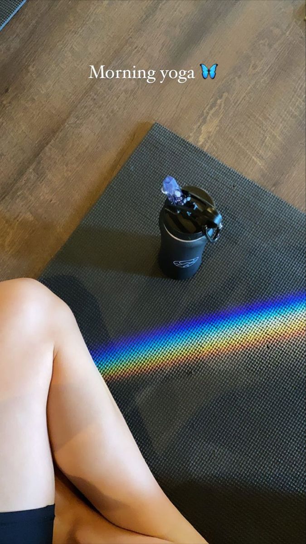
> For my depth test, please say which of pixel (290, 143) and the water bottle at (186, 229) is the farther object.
pixel (290, 143)
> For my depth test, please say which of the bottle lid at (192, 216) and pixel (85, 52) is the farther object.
pixel (85, 52)
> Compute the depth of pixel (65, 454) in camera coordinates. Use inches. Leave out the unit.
44.1
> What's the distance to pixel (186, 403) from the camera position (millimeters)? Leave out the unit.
1382
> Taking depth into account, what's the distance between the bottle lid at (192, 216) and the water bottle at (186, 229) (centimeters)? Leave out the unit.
2.8
